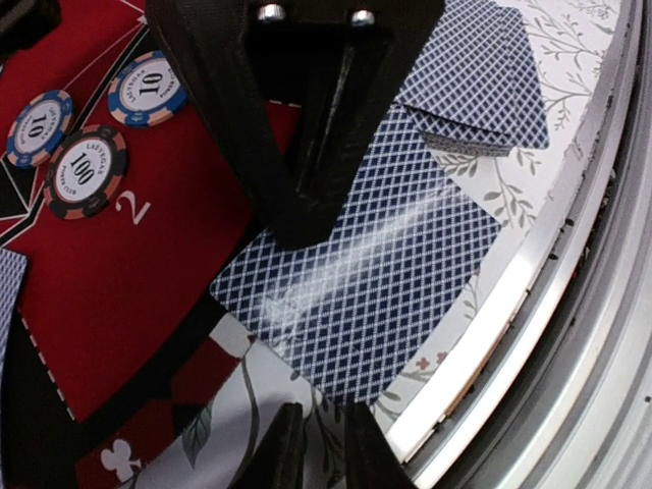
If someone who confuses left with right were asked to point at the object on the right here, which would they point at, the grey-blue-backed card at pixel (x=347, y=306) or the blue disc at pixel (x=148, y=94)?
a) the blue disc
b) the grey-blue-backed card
a
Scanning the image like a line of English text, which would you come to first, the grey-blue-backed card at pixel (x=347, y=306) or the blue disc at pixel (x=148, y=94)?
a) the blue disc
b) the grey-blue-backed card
a
